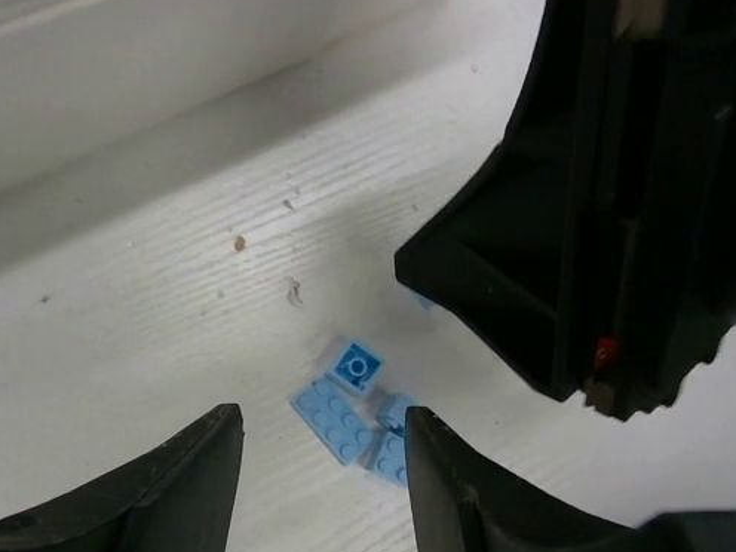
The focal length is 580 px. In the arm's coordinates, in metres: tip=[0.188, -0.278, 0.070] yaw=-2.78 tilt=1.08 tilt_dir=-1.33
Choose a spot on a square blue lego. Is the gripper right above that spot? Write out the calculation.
Square blue lego: at (322, 405)
Spot straight below the gripper: (299, 430)
Gap right in the image ≈ 0.008 m
Gap up in the image ≈ 0.009 m
Image right, in the arm's axes = (cos(yaw), sin(yaw)) = (cos(-2.78), sin(-2.78)) = (-0.935, -0.354)
Image up, in the arm's axes = (-sin(yaw), cos(yaw)) = (0.354, -0.935)
Move = gap right × image right + gap up × image up = 0.008 × (-0.935, -0.354) + 0.009 × (0.354, -0.935) = (-0.004, -0.011) m
Target = tip + move = (0.188, -0.278) + (-0.004, -0.011) = (0.184, -0.289) m
Length of the move = √((-0.004)² + (-0.011)²) = 0.012 m
Lined up (within 0.02 m)? 0.012 < 0.02, so yes
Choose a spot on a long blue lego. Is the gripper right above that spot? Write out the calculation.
Long blue lego: at (391, 414)
Spot straight below the gripper: (299, 430)
Gap right in the image ≈ 0.031 m
Gap up in the image ≈ 0.005 m
Image right, in the arm's axes = (cos(yaw), sin(yaw)) = (cos(-2.78), sin(-2.78)) = (-0.935, -0.354)
Image up, in the arm's axes = (-sin(yaw), cos(yaw)) = (0.354, -0.935)
Move = gap right × image right + gap up × image up = 0.031 × (-0.935, -0.354) + 0.005 × (0.354, -0.935) = (-0.027, -0.016) m
Target = tip + move = (0.188, -0.278) + (-0.027, -0.016) = (0.161, -0.294) m
Length of the move = √((-0.027)² + (-0.016)²) = 0.031 m
Lined up (within 0.02 m)? 0.031 ≥ 0.02, so no
